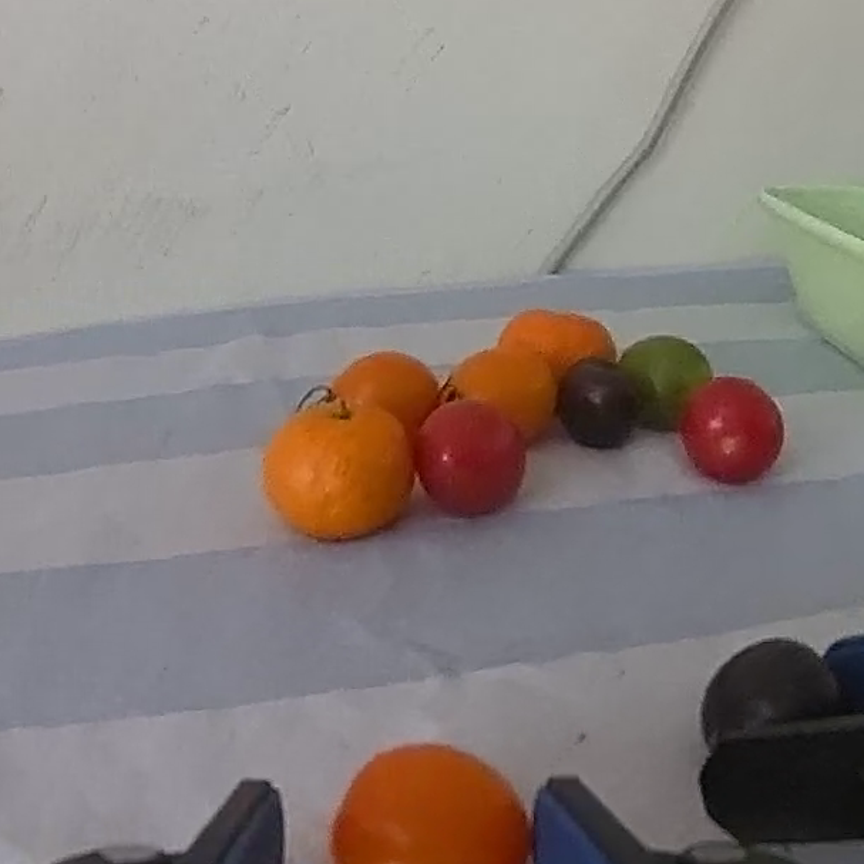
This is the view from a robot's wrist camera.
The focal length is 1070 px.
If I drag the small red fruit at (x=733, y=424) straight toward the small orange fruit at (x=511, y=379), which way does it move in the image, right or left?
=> left
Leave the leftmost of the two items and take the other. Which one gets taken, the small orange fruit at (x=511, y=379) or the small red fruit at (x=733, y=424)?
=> the small red fruit
